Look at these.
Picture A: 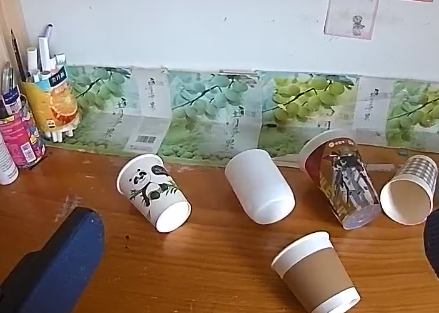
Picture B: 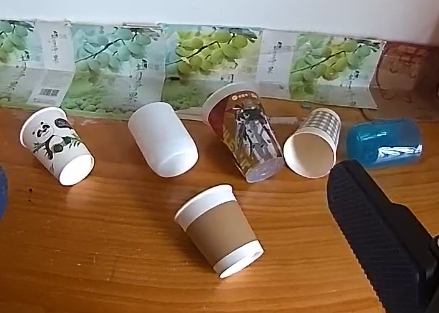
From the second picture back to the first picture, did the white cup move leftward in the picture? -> no
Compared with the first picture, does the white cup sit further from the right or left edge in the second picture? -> right
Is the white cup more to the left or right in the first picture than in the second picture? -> right
